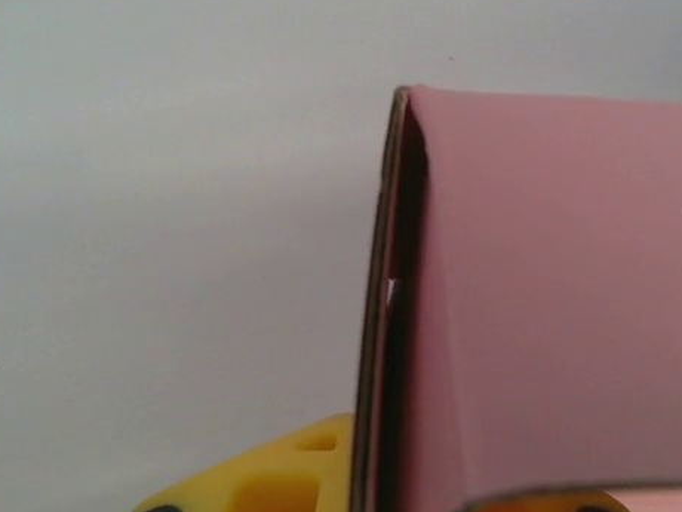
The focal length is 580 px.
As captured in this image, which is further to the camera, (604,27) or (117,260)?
(604,27)

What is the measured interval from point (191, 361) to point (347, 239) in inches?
3.45

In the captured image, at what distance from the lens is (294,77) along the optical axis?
329mm

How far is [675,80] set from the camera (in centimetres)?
36.1

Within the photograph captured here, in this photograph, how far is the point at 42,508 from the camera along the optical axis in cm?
20.8

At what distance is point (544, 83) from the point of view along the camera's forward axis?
1.138 feet

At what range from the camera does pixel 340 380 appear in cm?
23.9

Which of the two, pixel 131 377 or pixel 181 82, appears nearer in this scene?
pixel 131 377

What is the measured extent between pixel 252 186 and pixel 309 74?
0.09 metres

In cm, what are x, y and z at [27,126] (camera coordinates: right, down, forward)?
(-15.4, -6.4, 29.3)

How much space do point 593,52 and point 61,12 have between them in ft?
1.08

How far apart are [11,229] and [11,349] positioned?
5.8 cm

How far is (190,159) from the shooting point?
0.955 feet

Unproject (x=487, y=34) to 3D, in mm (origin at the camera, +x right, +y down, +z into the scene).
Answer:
(95, -144, 367)

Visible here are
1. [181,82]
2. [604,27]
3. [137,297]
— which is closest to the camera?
[137,297]

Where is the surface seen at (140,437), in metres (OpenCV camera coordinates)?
(-0.074, 0.066, 0.222)

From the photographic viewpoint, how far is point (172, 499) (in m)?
0.07

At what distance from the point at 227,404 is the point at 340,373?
0.150ft

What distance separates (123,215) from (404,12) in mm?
222

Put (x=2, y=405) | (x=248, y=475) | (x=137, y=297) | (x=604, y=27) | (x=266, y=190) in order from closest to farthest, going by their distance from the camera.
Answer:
(x=248, y=475) < (x=2, y=405) < (x=137, y=297) < (x=266, y=190) < (x=604, y=27)

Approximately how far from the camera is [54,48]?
1.060ft

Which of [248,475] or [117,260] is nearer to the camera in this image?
[248,475]

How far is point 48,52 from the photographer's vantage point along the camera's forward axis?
32.0cm
